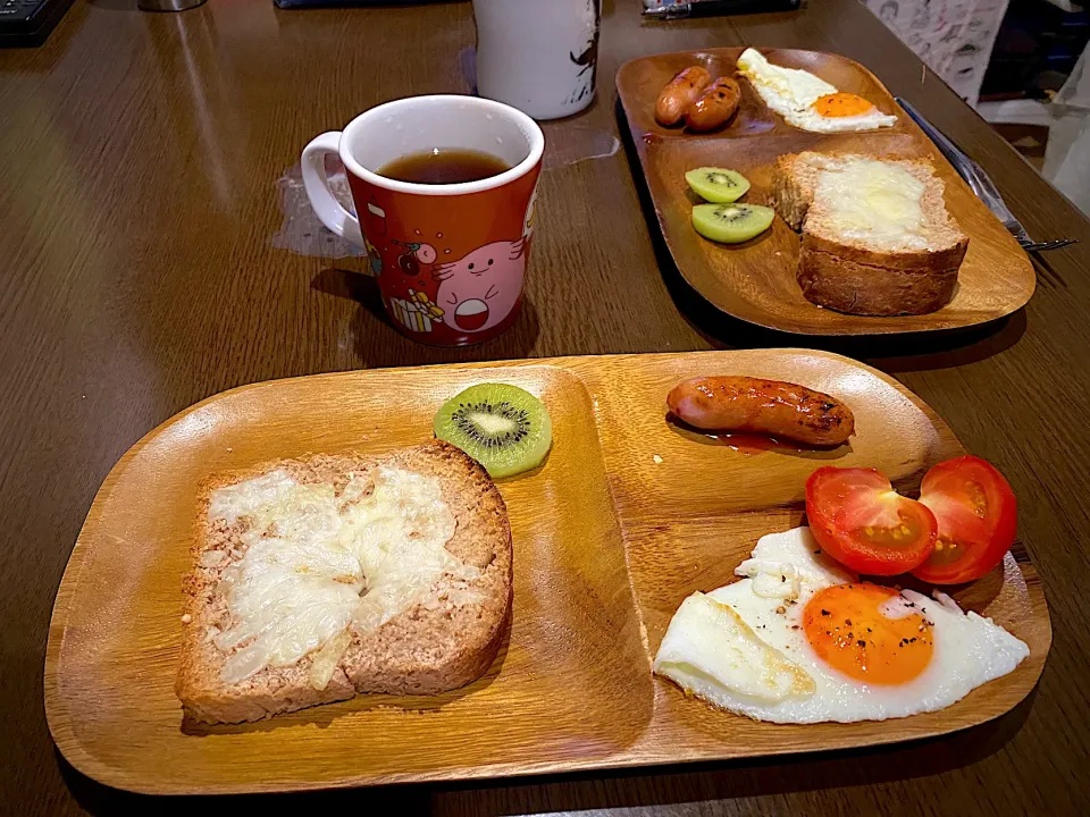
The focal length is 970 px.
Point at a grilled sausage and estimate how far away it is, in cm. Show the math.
Location: (762, 410)
Edge pixels: (669, 396), (853, 423)
Size in pixels = √((853 - 669)² + (423 - 396)²) = 186 px
Physical size ≈ 7.1 cm
Depth = focal length × physical size / size in pixels = 970 × 7.1 / 186 = 37.0 cm
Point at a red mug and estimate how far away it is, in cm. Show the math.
Location: (436, 222)
Edge pixels: (393, 102), (486, 338)
Size in pixels = √((486 - 393)² + (338 - 102)²) = 254 px
Physical size ≈ 10.4 cm
Depth = focal length × physical size / size in pixels = 970 × 10.4 / 254 = 39.7 cm
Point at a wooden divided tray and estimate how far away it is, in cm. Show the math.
Location: (570, 581)
Edge pixels: (52, 636), (1026, 561)
Size in pixels = √((1026 - 52)² + (636 - 561)²) = 977 px
Physical size ≈ 33.4 cm
Depth = focal length × physical size / size in pixels = 970 × 33.4 / 977 = 33.2 cm
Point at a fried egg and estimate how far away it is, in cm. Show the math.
Location: (828, 643)
Edge pixels: (668, 630), (1025, 654)
Size in pixels = √((1025 - 668)² + (654 - 630)²) = 358 px
Physical size ≈ 11.5 cm
Depth = focal length × physical size / size in pixels = 970 × 11.5 / 358 = 31.2 cm
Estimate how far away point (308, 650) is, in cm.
30.5
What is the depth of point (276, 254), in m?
0.492
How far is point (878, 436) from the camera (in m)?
0.382
